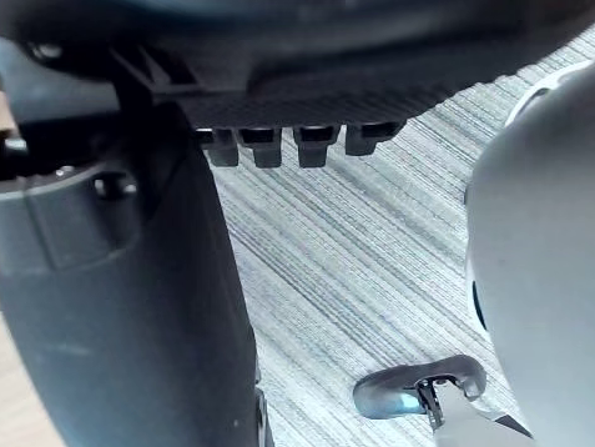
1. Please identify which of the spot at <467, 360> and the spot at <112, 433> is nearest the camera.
The spot at <112, 433>
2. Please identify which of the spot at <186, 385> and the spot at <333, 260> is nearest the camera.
The spot at <186, 385>
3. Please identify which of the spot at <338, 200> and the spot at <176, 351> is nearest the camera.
The spot at <176, 351>
